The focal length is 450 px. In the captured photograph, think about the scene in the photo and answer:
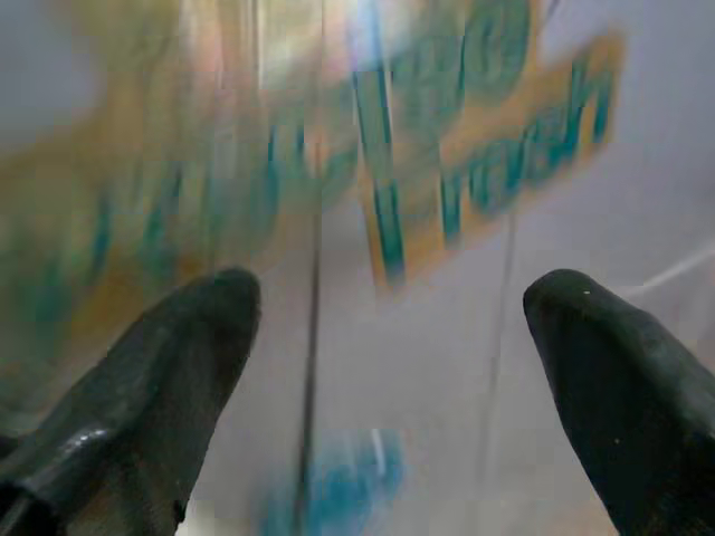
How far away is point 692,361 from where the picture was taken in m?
0.063

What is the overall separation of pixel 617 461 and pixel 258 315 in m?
0.075

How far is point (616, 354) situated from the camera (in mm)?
69

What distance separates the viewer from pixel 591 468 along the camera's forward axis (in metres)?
0.080

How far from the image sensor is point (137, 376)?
0.201 ft

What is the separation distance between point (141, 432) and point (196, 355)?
0.052 ft

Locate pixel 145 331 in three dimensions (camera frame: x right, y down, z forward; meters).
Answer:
(-0.032, 0.010, 0.068)

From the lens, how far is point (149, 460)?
59 millimetres

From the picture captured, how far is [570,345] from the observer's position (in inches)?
3.29

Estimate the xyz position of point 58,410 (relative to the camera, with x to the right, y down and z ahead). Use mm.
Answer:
(-38, 19, 57)

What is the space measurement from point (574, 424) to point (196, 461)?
0.067 metres

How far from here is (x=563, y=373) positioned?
0.087m

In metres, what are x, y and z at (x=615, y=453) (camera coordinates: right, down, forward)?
(0.040, 0.030, 0.071)

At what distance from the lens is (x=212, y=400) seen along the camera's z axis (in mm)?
80

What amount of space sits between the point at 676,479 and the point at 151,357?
0.234ft

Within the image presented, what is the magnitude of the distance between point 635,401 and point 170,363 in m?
0.067

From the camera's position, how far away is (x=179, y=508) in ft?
0.228
